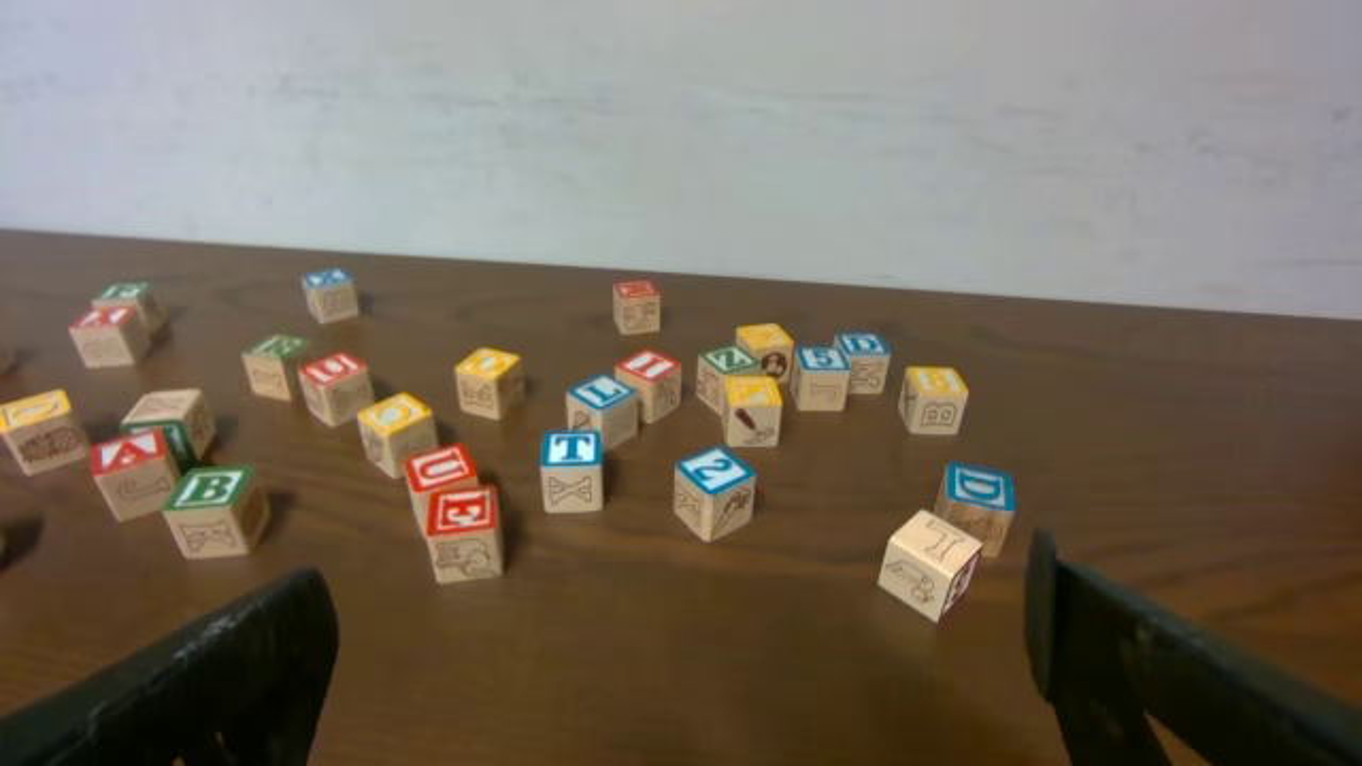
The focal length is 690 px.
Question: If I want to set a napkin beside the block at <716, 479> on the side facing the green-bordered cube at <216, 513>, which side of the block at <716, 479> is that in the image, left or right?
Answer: Left

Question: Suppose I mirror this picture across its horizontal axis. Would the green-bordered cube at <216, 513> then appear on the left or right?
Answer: Left

